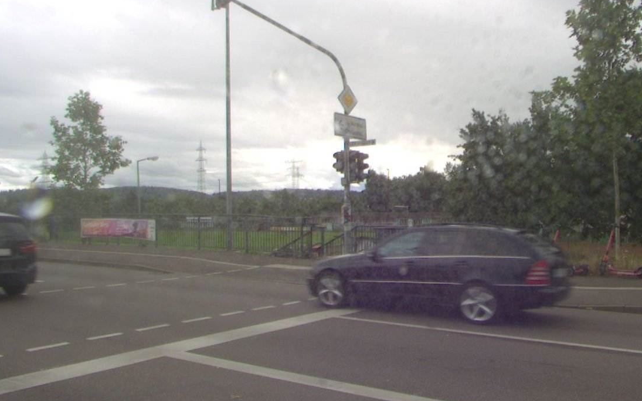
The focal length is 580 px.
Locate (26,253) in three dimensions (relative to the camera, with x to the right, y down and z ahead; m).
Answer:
(-5.21, 0.92, 10.93)

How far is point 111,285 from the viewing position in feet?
43.7

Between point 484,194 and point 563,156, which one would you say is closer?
point 484,194

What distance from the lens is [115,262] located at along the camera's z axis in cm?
1806

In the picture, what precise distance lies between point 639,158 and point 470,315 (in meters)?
30.6

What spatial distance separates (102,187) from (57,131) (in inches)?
120

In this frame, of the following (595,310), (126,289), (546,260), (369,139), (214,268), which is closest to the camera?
(546,260)

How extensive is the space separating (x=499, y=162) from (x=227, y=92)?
82.6 ft

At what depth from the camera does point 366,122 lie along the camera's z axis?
16.8m

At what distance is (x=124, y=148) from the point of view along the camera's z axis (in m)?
29.3

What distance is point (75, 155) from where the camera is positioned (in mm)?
28587

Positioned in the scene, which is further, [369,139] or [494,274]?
[369,139]

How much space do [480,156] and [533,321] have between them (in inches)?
1394

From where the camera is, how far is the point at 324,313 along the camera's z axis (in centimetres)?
926

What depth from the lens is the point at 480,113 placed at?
41.1 metres

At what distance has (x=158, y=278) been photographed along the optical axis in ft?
48.4

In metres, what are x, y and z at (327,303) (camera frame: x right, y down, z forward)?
(0.14, 1.80, 10.48)

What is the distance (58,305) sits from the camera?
1044 cm

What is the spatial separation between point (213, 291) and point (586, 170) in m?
31.0

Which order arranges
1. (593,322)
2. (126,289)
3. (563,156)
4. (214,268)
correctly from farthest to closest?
(563,156)
(214,268)
(126,289)
(593,322)

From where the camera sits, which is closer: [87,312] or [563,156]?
[87,312]

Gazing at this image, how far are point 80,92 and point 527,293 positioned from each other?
83.2 ft

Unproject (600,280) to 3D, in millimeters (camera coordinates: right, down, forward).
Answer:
(6282, 1725, 12289)
